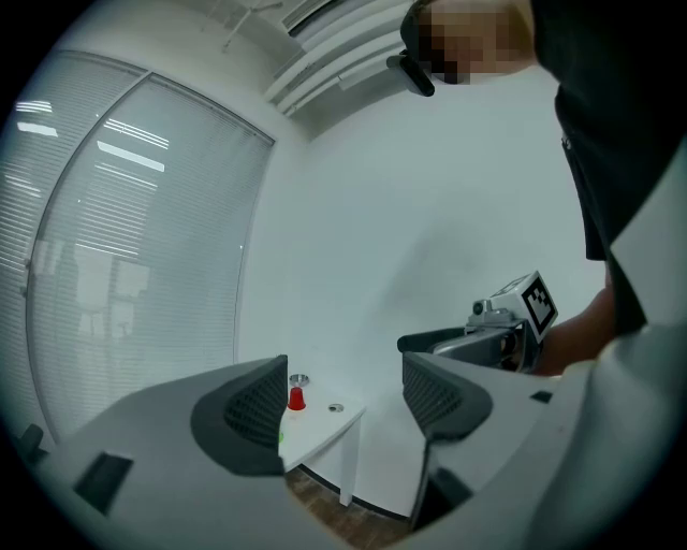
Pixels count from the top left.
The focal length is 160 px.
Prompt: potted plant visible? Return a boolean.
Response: false

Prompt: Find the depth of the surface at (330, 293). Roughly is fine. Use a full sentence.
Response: In this image, the depth of the surface at (330, 293) is roughly 80cm.

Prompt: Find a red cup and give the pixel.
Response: (295, 399)

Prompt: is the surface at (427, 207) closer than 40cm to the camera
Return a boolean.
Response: false

